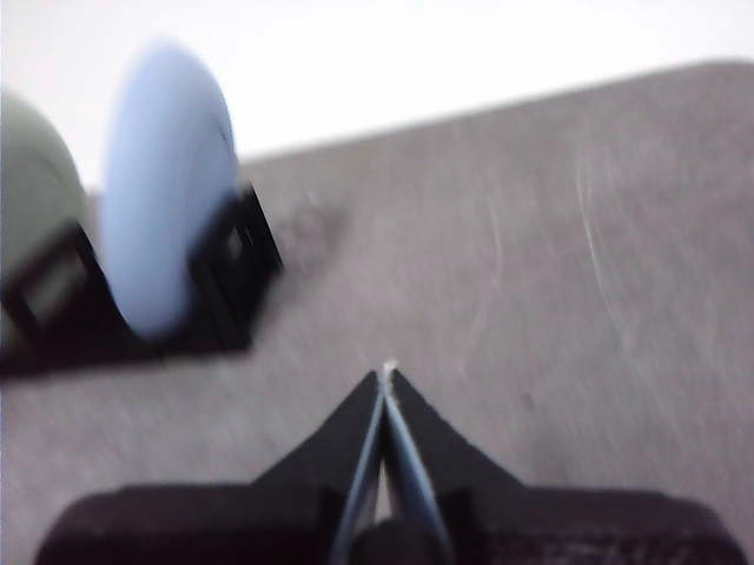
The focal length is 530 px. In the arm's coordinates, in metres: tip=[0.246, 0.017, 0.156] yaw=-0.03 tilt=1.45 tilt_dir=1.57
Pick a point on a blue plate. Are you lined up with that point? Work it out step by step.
Blue plate: pixel (165, 190)
Going straight down, the gripper lands: below the image
Gap right in the image ≈ -0.132 m
Gap up in the image ≈ 0.198 m
Image right, in the arm's axes = (cos(yaw), sin(yaw)) = (cos(-0.03), sin(-0.03)) = (1.000, -0.030)
Image up, in the arm's axes = (-sin(yaw), cos(yaw)) = (0.030, 1.000)
Move = gap right × image right + gap up × image up = -0.132 × (1.000, -0.030) + 0.198 × (0.030, 1.000) = (-0.126, 0.202) m
New position = tip + move = (0.246, 0.017) + (-0.126, 0.202) = (0.120, 0.219) m
Distance to move = √((-0.126)² + 0.202²) = 0.238 m
Lined up (within 0.02 m)? 0.238 ≥ 0.02, so no
